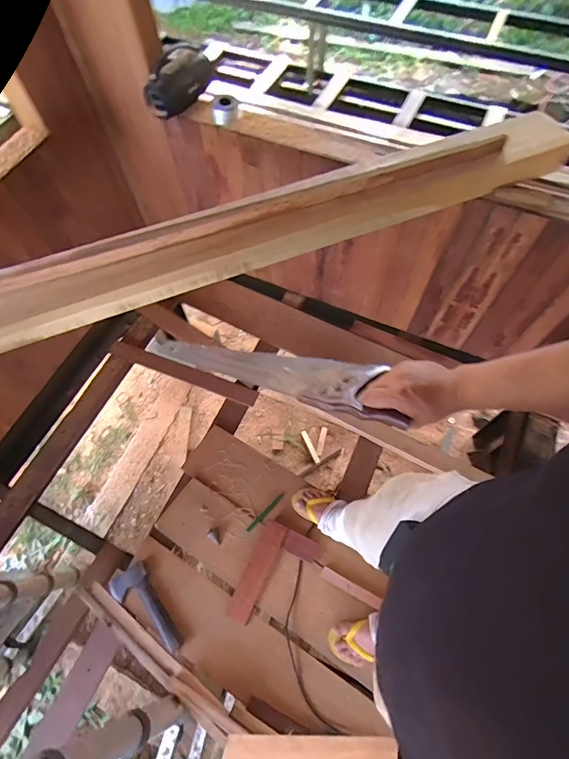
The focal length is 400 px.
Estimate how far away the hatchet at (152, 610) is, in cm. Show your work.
Edges: (114, 576), (182, 644)
Real size across the line of sight ≈ 27.5 cm
Size in pixels = √((182 - 114)² + (644 - 576)²) = 96 px
Distance = focal length × real size / size in pixels = 400 × 27.5 / 96 = 114.6 cm
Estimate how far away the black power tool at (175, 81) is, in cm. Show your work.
Edges: (199, 46), (161, 119)
Real size across the line of sight ≈ 24.4 cm
Size in pixels = √((199 - 161)² + (119 - 46)²) = 82 px
Distance = focal length × real size / size in pixels = 400 × 24.4 / 82 = 119.0 cm
